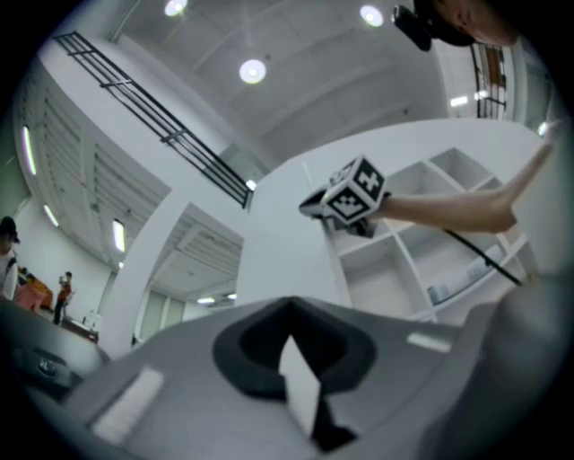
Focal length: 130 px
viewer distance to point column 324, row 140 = 4.12 m.
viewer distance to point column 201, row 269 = 2.74 m.
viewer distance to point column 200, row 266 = 2.61 m.
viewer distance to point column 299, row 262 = 0.96 m.
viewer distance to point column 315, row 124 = 3.74 m.
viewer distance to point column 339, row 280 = 0.49 m.
